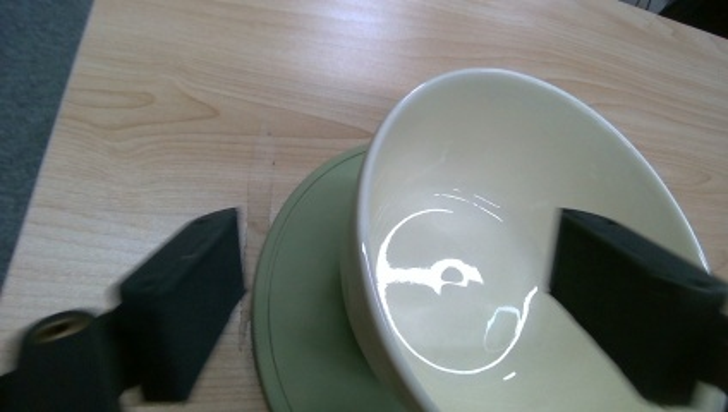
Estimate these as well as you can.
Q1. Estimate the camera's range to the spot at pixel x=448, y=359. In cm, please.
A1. About 14.4cm.

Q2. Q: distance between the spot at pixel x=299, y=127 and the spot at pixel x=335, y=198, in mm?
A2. About 39mm.

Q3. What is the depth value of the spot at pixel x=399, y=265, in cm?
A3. About 15.1cm.

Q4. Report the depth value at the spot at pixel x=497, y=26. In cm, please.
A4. About 26.0cm.

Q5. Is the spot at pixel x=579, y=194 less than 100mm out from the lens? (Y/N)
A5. N.

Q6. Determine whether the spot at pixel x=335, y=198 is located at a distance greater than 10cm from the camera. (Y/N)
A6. Y.

